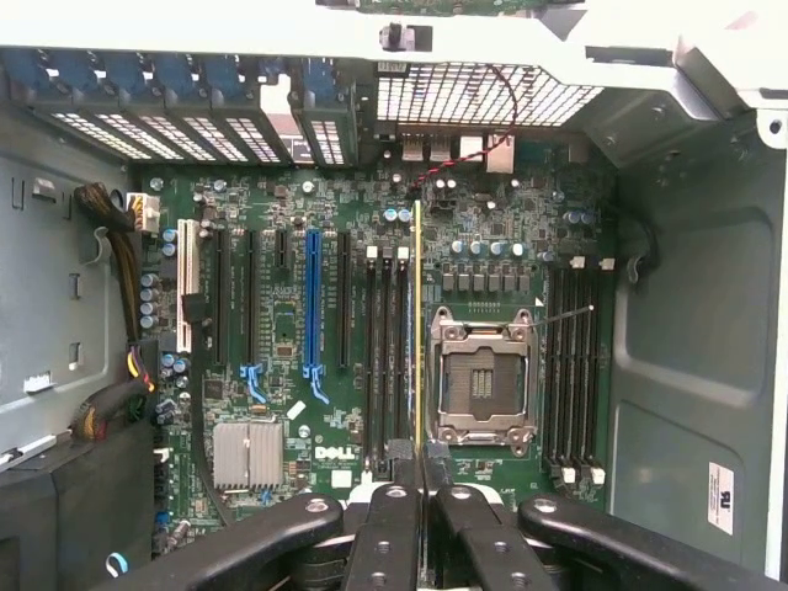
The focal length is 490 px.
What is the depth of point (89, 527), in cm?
23.4
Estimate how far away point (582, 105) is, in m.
0.258
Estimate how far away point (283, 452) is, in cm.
33.0
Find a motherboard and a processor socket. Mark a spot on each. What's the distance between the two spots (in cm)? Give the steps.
Motherboard: pixel (299, 257), depth ≈ 32.6 cm
Processor socket: pixel (483, 368), depth ≈ 33.0 cm
Difference across the image ≈ 14.5 cm
Depth difference = 33.0 - 32.6 = 0.4 cm
Distance = √(difference across the image² + depth difference²) = √(14.5² + 0.4²) = 14.5 cm
